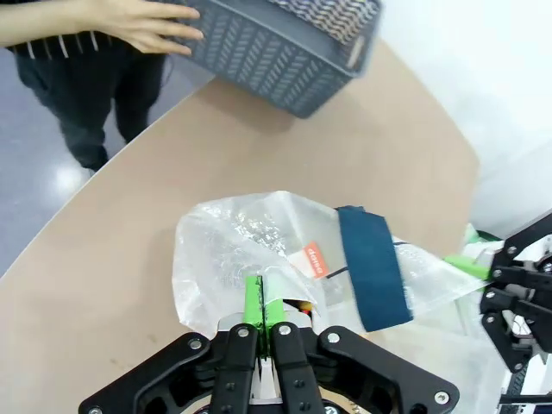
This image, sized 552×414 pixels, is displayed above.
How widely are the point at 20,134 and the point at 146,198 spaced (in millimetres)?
1277

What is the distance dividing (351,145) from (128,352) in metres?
0.47

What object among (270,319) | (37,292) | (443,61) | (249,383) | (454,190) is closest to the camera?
(249,383)

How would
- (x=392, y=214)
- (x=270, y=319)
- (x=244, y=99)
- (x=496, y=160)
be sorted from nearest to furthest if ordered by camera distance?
(x=270, y=319)
(x=244, y=99)
(x=392, y=214)
(x=496, y=160)

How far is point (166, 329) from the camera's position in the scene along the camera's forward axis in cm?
34.1

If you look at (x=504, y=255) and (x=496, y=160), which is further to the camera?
(x=496, y=160)

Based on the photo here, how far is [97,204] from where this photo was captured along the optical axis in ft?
1.09

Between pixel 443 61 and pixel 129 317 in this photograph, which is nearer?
pixel 129 317

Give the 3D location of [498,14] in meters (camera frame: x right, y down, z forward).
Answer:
(0.754, -0.723, 0.712)

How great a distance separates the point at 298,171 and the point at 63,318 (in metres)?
0.38

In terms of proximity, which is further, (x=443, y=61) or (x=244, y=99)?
(x=443, y=61)

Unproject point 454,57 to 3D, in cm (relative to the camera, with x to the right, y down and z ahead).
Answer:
(66.0, -62.9, 94.7)

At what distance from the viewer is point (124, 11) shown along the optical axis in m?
0.27

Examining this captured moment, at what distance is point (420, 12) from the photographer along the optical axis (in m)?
0.89

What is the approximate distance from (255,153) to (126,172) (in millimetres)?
183

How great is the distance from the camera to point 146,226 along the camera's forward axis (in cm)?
35.5

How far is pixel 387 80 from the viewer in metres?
0.63

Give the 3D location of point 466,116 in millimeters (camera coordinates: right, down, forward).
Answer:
(775, -446, 1103)

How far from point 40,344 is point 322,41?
0.63 meters

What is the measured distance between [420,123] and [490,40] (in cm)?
63.1

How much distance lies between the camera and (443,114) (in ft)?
2.37

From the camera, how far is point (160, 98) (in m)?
1.34

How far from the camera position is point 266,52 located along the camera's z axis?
0.33 m
